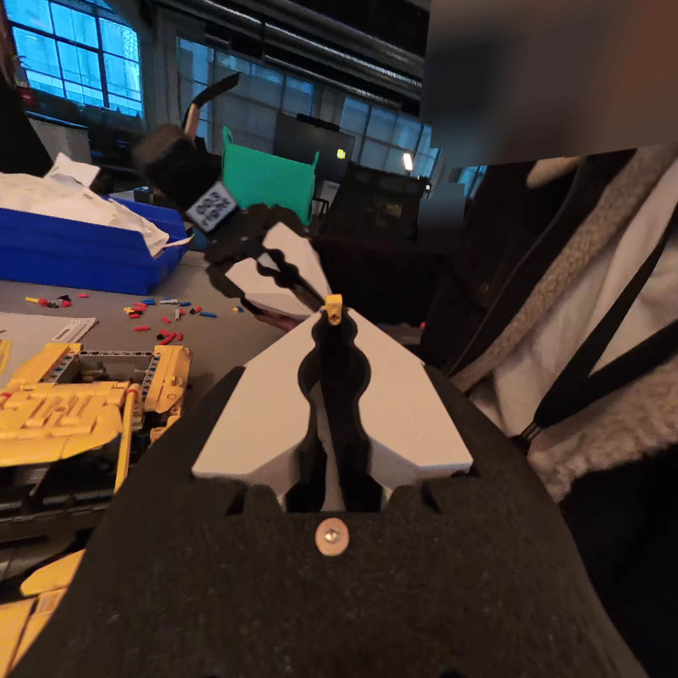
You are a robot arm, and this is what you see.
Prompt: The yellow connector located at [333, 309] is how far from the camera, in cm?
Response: Roughly 13.4 centimetres.

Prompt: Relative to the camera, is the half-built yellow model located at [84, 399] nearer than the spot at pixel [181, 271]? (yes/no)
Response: yes

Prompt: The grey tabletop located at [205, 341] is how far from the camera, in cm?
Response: That's 38.0 centimetres.

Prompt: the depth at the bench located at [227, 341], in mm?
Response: 392 millimetres or so.

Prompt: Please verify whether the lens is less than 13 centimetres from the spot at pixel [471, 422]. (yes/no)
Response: yes

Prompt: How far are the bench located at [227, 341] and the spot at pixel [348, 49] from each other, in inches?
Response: approx 235.2 inches

